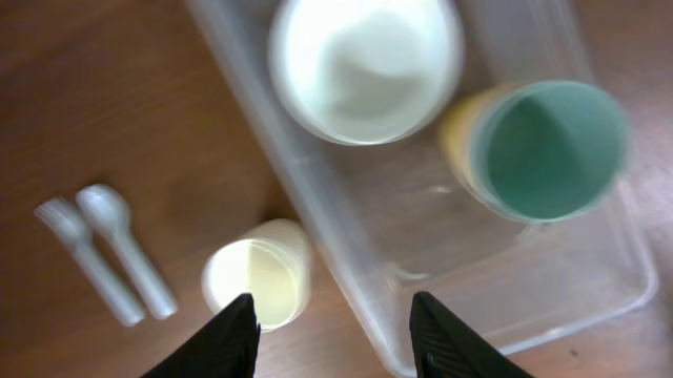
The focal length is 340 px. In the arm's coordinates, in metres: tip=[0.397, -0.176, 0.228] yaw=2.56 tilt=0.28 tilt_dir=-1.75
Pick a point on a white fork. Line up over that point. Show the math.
White fork: pixel (57, 213)
Going straight down, the gripper lands at: (364, 177)
Error right in the image ≈ -0.331 m
Error up in the image ≈ -0.049 m
Image right, in the arm's axes = (cos(yaw), sin(yaw)) = (cos(2.56), sin(2.56)) = (-0.836, 0.549)
Image up, in the arm's axes = (-sin(yaw), cos(yaw)) = (-0.549, -0.836)
Move = error right × image right + error up × image up = -0.331 × (-0.836, 0.549) + (-0.049) × (-0.549, -0.836) = (0.304, -0.141) m
Goal = tip + move = (0.397, -0.176) + (0.304, -0.141) = (0.701, -0.317) m
Distance to move = √(0.304² + (-0.141)²) = 0.335 m
Lined up already (within 0.02 m)? 0.335 ≥ 0.02, so no
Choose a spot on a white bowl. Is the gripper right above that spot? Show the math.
White bowl: pixel (365, 54)
Going straight down, the gripper lands at: (364, 177)
Error right in the image ≈ -0.001 m
Error up in the image ≈ 0.106 m
Image right, in the arm's axes = (cos(yaw), sin(yaw)) = (cos(2.56), sin(2.56)) = (-0.836, 0.549)
Image up, in the arm's axes = (-sin(yaw), cos(yaw)) = (-0.549, -0.836)
Move = error right × image right + error up × image up = -0.001 × (-0.836, 0.549) + 0.106 × (-0.549, -0.836) = (-0.057, -0.089) m
Goal = tip + move = (0.397, -0.176) + (-0.057, -0.089) = (0.340, -0.265) m
Distance to move = √((-0.057)² + (-0.089)²) = 0.106 m
Lined up (within 0.02 m)? 0.106 ≥ 0.02, so no
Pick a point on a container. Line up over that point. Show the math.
Container: pixel (533, 281)
Going straight down, the gripper lands at: (364, 177)
Error right in the image ≈ 0.167 m
Error up in the image ≈ -0.097 m
Image right, in the arm's axes = (cos(yaw), sin(yaw)) = (cos(2.56), sin(2.56)) = (-0.836, 0.549)
Image up, in the arm's axes = (-sin(yaw), cos(yaw)) = (-0.549, -0.836)
Move = error right × image right + error up × image up = 0.167 × (-0.836, 0.549) + (-0.097) × (-0.549, -0.836) = (-0.086, 0.173) m
Goal = tip + move = (0.397, -0.176) + (-0.086, 0.173) = (0.311, -0.003) m
Distance to move = √((-0.086)² + 0.173²) = 0.193 m
Lined up already (within 0.02 m)? 0.193 ≥ 0.02, so no
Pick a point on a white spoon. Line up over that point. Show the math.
White spoon: pixel (103, 206)
Going straight down, the gripper lands at: (364, 177)
Error right in the image ≈ -0.270 m
Error up in the image ≈ -0.037 m
Image right, in the arm's axes = (cos(yaw), sin(yaw)) = (cos(2.56), sin(2.56)) = (-0.836, 0.549)
Image up, in the arm's axes = (-sin(yaw), cos(yaw)) = (-0.549, -0.836)
Move = error right × image right + error up × image up = -0.270 × (-0.836, 0.549) + (-0.037) × (-0.549, -0.836) = (0.246, -0.117) m
Goal = tip + move = (0.397, -0.176) + (0.246, -0.117) = (0.643, -0.293) m
Distance to move = √(0.246² + (-0.117)²) = 0.272 m
Lined up already (within 0.02 m)? 0.272 ≥ 0.02, so no
